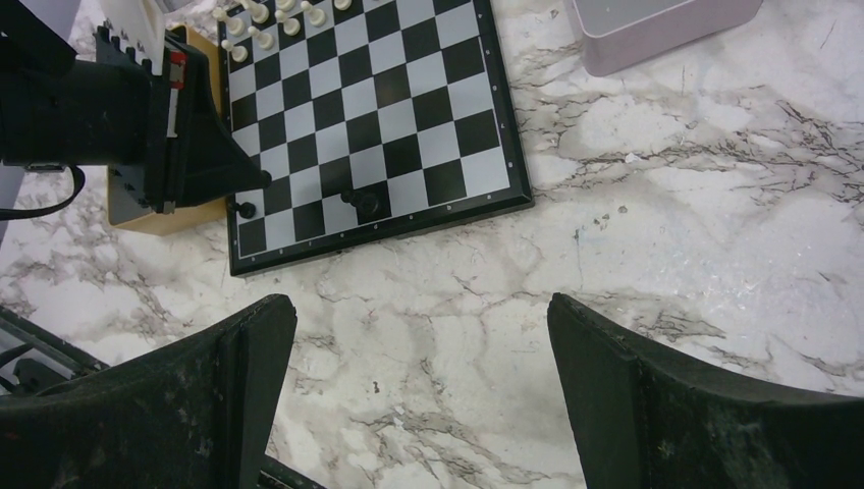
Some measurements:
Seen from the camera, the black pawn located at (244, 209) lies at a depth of 40.7 cm.
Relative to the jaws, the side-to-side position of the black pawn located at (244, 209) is 17.0 cm left.
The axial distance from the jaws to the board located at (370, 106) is 25.1 cm.
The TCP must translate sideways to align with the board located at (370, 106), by 4.9 cm left.
